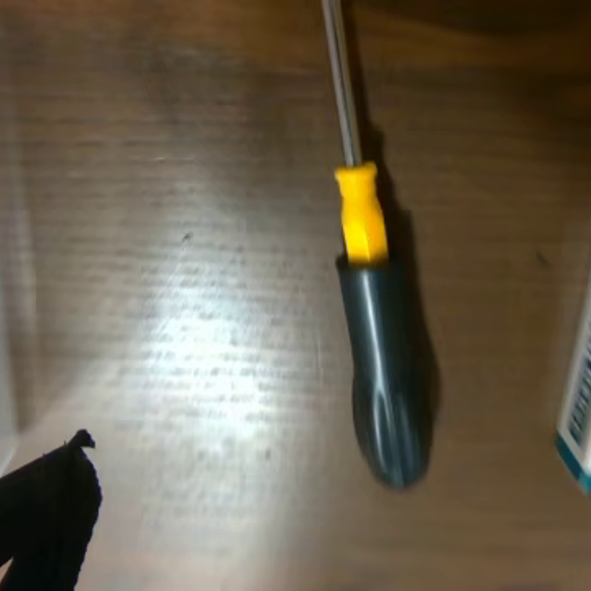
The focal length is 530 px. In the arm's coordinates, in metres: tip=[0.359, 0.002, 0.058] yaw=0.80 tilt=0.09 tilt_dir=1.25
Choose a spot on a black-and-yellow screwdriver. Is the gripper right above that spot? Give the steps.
Black-and-yellow screwdriver: at (389, 401)
Going straight down, the gripper lands at: (329, 320)
Offset right in the image ≈ 0.017 m
Offset up in the image ≈ -0.021 m
Image right, in the arm's axes = (cos(yaw), sin(yaw)) = (cos(0.80), sin(0.80)) = (0.697, 0.717)
Image up, in the arm's axes = (-sin(yaw), cos(yaw)) = (-0.717, 0.697)
Move = offset right × image right + offset up × image up = 0.017 × (0.697, 0.717) + (-0.021) × (-0.717, 0.697) = (0.027, -0.002) m
Goal = tip + move = (0.359, 0.002) + (0.027, -0.002) = (0.386, 0.000) m
Length of the move = √(0.027² + (-0.002)²) = 0.027 m
Lined up (within 0.02 m)? 0.027 ≥ 0.02, so no
